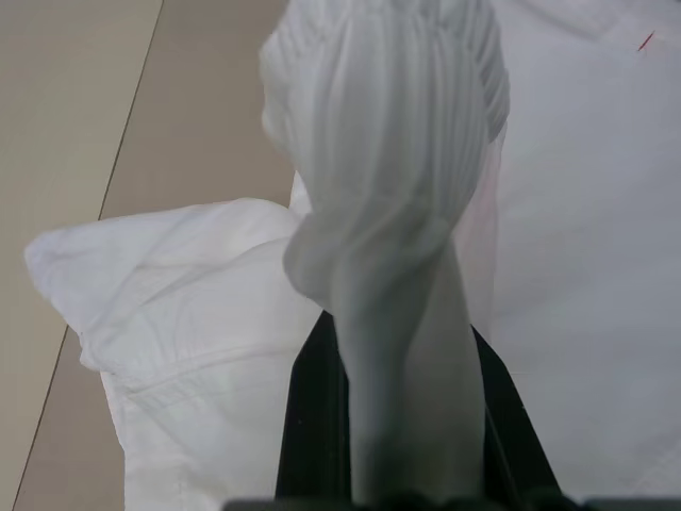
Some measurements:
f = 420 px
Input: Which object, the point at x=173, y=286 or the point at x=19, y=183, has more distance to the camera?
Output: the point at x=19, y=183
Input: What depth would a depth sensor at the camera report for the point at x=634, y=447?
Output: 13.9 centimeters
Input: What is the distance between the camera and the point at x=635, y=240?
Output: 17.2 centimeters
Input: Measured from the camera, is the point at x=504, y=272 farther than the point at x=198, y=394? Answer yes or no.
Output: yes
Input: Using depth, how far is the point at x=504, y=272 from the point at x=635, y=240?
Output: 5.7 centimeters
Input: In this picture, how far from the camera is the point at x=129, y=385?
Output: 17.0 centimeters
